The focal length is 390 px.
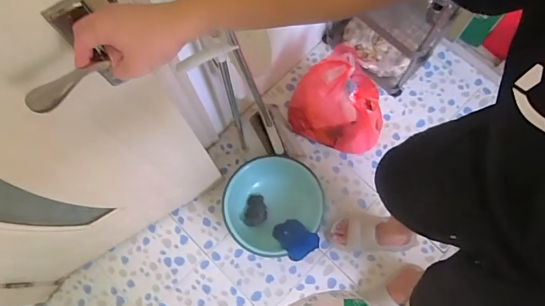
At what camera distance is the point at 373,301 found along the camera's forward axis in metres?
1.316

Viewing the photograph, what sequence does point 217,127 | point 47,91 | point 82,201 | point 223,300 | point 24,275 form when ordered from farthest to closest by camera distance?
point 217,127 > point 223,300 > point 24,275 > point 82,201 > point 47,91

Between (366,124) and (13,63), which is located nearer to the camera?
(13,63)

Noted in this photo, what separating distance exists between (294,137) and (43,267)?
93.6cm

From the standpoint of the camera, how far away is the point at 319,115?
1348 millimetres

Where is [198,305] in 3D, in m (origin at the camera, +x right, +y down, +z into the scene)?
(-0.256, 0.530, 1.357)

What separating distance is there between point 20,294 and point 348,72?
1.223 m

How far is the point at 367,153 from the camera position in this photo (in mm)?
1477

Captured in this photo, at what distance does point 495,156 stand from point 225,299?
1.133 meters

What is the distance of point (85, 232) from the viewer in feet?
3.693

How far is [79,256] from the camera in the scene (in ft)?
4.329

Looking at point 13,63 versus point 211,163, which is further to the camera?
point 211,163

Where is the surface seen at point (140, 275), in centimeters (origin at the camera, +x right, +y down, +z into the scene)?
(-46.9, 43.6, 139.4)

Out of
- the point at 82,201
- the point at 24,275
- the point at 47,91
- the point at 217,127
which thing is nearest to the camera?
the point at 47,91

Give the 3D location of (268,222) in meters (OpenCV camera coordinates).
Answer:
(-0.016, 0.249, 1.413)

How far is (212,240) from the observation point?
1425 millimetres

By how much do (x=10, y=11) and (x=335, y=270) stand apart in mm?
1215

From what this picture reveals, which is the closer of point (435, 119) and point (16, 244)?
point (16, 244)

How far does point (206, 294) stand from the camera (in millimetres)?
1367

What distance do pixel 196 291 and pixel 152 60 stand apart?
1.109 m

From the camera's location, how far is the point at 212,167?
1.300 meters

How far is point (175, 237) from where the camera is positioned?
142.2cm

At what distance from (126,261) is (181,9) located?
3.926ft
